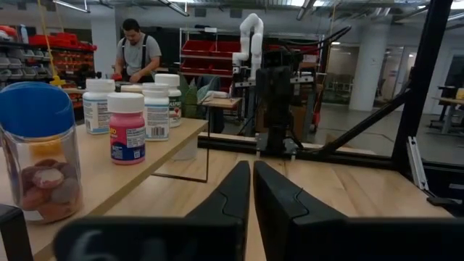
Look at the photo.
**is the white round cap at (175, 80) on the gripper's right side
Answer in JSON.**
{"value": false}

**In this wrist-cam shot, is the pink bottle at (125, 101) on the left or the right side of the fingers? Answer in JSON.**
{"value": "left"}

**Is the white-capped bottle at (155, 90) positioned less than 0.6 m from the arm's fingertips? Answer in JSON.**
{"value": true}

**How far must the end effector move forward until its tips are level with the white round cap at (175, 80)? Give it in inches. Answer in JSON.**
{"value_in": 12.9}

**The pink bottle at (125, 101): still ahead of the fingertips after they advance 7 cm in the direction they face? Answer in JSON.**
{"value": true}

